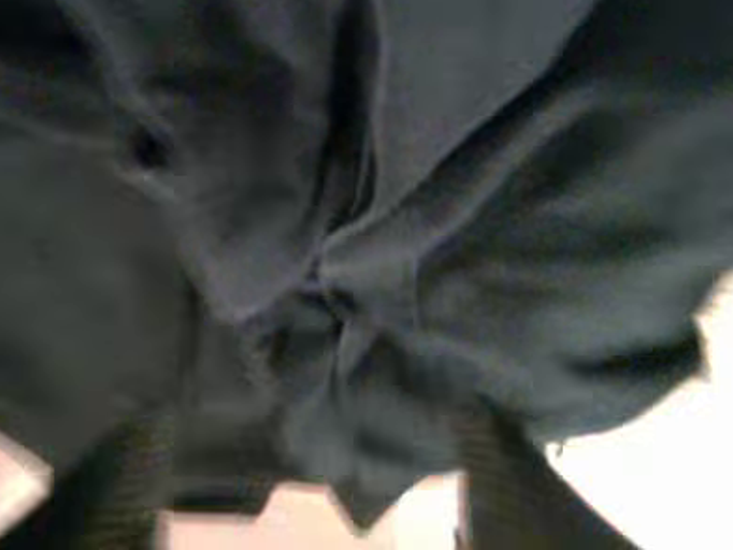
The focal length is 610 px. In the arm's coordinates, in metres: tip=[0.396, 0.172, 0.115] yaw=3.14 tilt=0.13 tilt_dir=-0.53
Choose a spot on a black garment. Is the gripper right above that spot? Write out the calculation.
Black garment: pixel (313, 158)
Going straight down, the gripper lands at: (315, 271)
Gap right in the image: about -0.001 m
Gap up in the image: about 0.028 m
Image right, in the arm's axes = (cos(yaw), sin(yaw)) = (cos(3.14), sin(3.14)) = (-1.000, 0.002)
Image up, in the arm's axes = (-sin(yaw), cos(yaw)) = (-0.002, -1.000)
Move = gap right * image right + gap up * image up = -0.001 * (-1.000, 0.002) + 0.028 * (-0.002, -1.000) = (0.001, -0.028) m
Goal = tip + move = (0.396, 0.172) + (0.001, -0.028) = (0.397, 0.144) m
Distance to move = sqrt(0.001^2 + (-0.028)^2) = 0.028 m
Lined up (within 0.02 m)? 0.028 >= 0.02, so no
